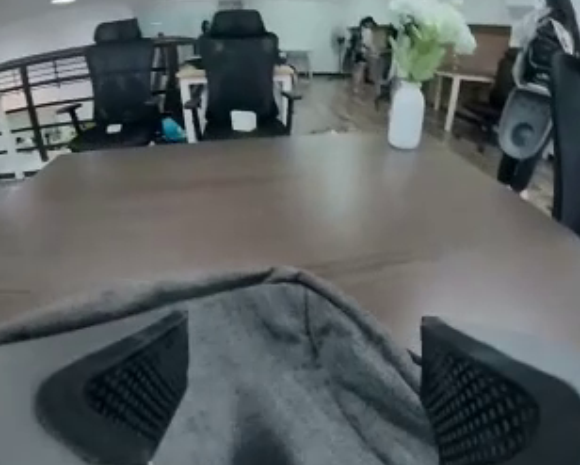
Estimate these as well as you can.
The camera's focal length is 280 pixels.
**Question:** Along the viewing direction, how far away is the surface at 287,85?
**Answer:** 178 centimetres.

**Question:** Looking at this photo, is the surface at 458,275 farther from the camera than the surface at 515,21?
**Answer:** No.

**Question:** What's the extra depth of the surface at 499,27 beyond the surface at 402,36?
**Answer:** 197 centimetres.

